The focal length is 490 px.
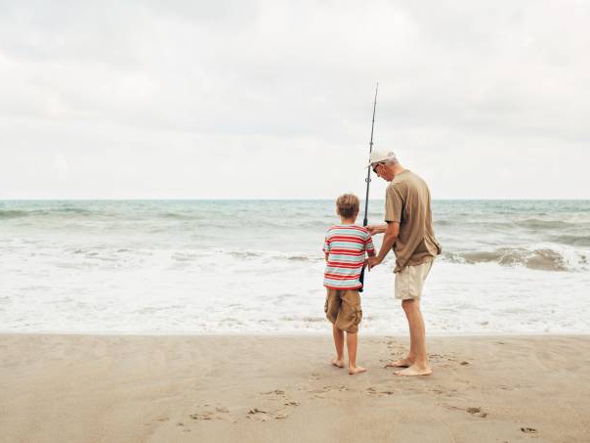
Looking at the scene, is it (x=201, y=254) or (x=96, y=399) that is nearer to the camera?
(x=96, y=399)

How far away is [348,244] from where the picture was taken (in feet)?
11.8

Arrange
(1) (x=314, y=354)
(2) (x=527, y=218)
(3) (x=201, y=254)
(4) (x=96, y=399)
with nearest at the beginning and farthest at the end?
(4) (x=96, y=399)
(1) (x=314, y=354)
(3) (x=201, y=254)
(2) (x=527, y=218)

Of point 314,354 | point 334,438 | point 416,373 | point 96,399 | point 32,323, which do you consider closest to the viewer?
point 334,438

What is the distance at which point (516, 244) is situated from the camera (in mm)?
15018

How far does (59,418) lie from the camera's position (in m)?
2.80

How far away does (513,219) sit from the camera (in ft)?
87.9

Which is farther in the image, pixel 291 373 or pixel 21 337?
pixel 21 337

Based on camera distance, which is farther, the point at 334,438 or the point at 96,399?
the point at 96,399

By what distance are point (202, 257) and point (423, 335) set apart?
834cm

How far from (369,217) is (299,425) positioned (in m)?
29.8

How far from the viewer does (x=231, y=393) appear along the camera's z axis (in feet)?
10.7

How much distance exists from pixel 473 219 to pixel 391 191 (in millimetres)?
24875

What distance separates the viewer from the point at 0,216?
25916 mm

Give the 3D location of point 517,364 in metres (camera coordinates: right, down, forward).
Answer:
(1.81, 1.16, 4.01)

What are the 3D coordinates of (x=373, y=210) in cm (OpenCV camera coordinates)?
(627, -86, 3904)

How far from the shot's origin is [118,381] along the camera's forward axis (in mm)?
3456

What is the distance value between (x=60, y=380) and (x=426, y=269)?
2.79 meters

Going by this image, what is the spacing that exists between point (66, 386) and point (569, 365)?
3853mm

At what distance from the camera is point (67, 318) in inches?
227

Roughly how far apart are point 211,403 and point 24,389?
1337 millimetres

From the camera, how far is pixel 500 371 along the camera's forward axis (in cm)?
381

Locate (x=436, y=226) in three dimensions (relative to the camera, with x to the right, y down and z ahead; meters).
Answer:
(6.43, 0.22, 22.36)
